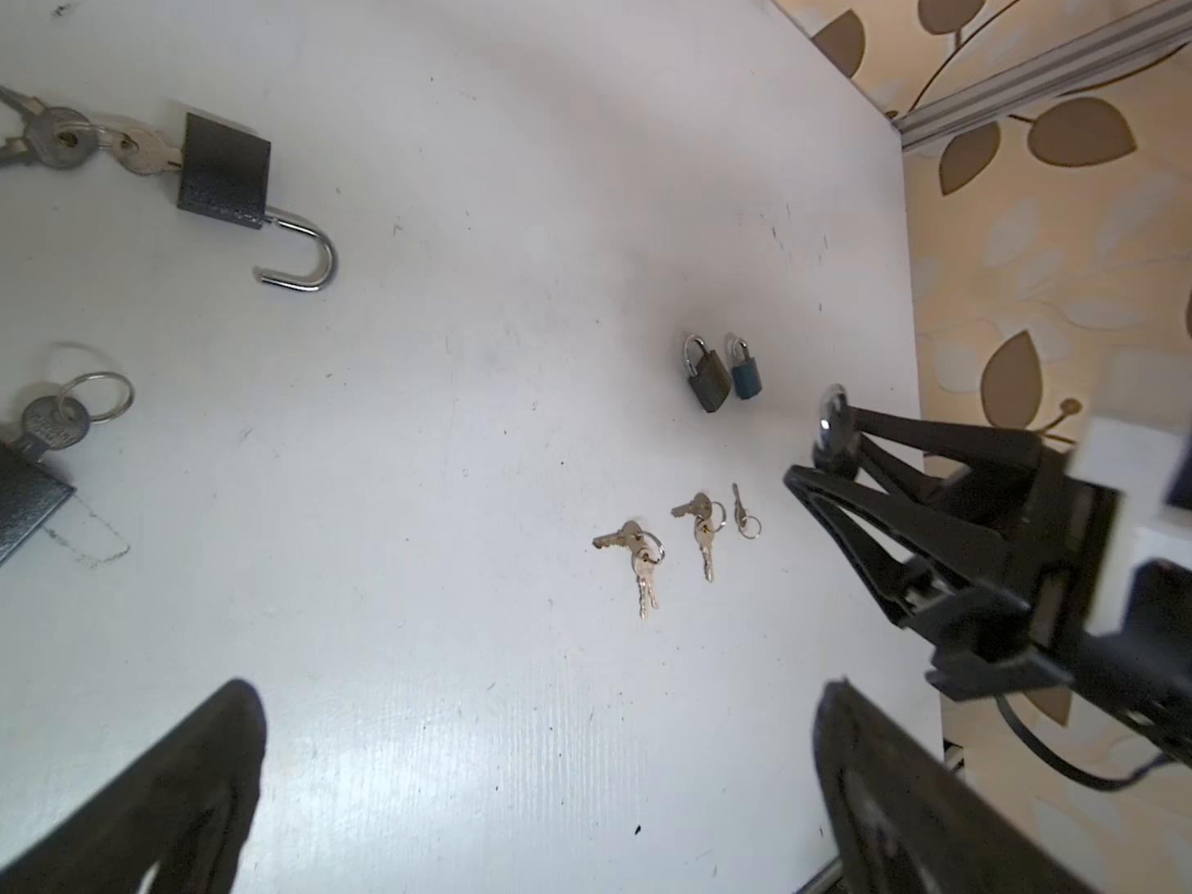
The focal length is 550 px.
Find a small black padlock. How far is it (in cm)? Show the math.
Pixel: (748, 380)
Endpoints: (736, 337), (750, 398)
Apparent size = √((750 − 736)² + (398 − 337)²) = 63 px
Physical size ≈ 4.5 cm
Depth = focal length × physical size / apparent size = 550 × 4.5 / 63 = 39.3 cm
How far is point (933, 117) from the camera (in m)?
0.704
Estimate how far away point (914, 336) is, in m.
0.729
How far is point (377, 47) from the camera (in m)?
0.259
